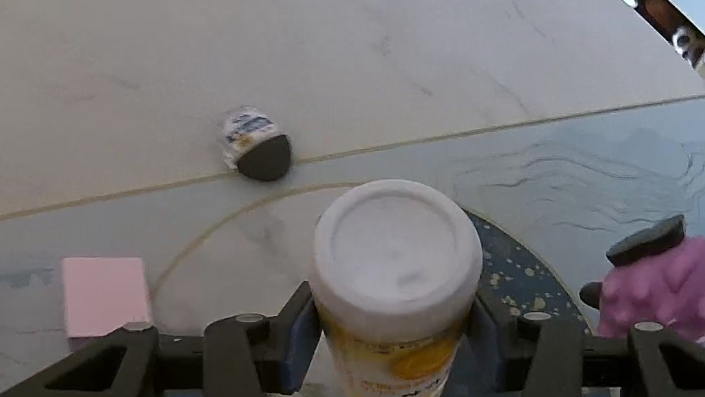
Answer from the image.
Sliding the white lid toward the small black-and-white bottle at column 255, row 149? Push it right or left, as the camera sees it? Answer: left
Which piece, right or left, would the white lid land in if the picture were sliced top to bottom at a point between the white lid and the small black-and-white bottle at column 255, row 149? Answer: right
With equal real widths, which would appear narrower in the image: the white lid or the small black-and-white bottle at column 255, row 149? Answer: the small black-and-white bottle
